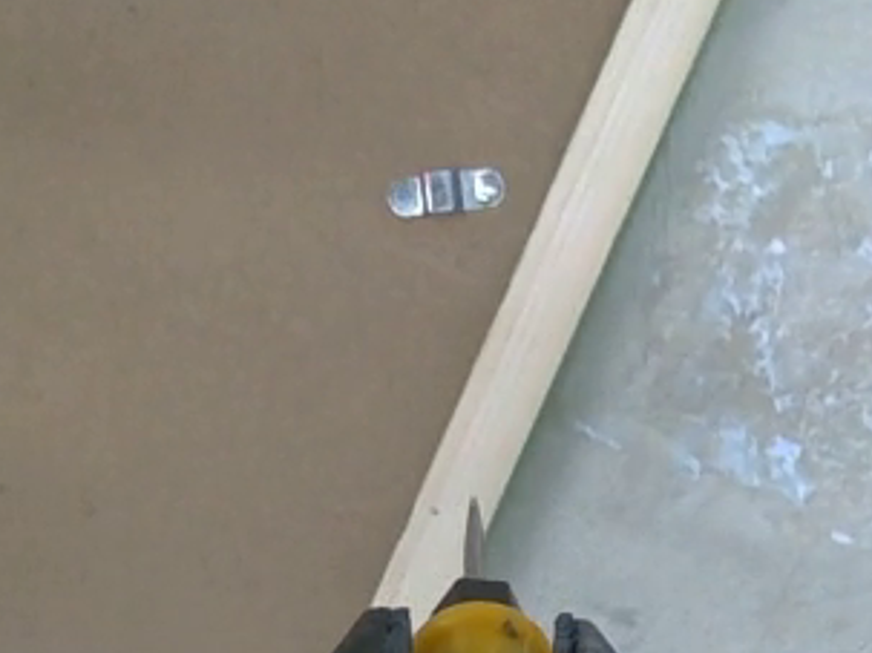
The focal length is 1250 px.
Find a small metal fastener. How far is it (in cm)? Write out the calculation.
Location: (444, 191)
Edge pixels: (389, 197), (503, 186)
Size in the image = sqrt((503 - 389)^2 + (197 - 186)^2) = 115 px
Actual size ≈ 2.3 cm
Distance = focal length * actual size / size in the image = 1250 * 2.3 / 115 = 25.0 cm
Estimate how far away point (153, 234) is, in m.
0.255
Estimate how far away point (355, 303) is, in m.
0.251
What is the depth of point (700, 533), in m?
0.253
